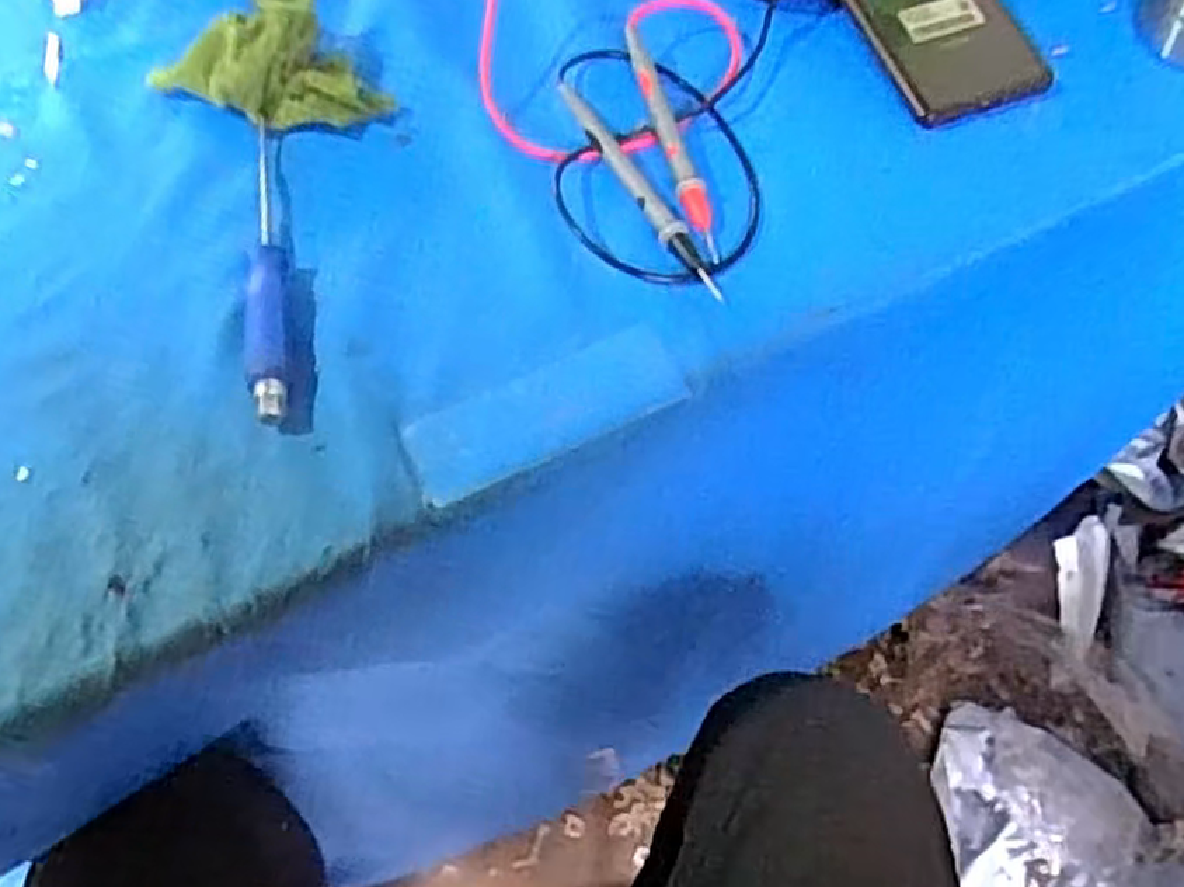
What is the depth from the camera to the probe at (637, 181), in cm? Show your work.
Opposite edges: (556, 88), (723, 297)
True size across the view ≈ 12.2 cm
Size in the image = √((723 - 556)² + (297 - 88)²) = 268 px
Focal length ≈ 1100 px
Distance from the camera = focal length · true size / size in the image = 1100 · 12.2 / 268 = 50.1 cm
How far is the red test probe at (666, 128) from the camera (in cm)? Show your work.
Opposite edges: (633, 22), (716, 260)
True size across the view ≈ 12.0 cm
Size in the image = √((716 - 633)² + (260 - 22)²) = 252 px
Distance from the camera = focal length · true size / size in the image = 1100 · 12.0 / 252 = 52.4 cm
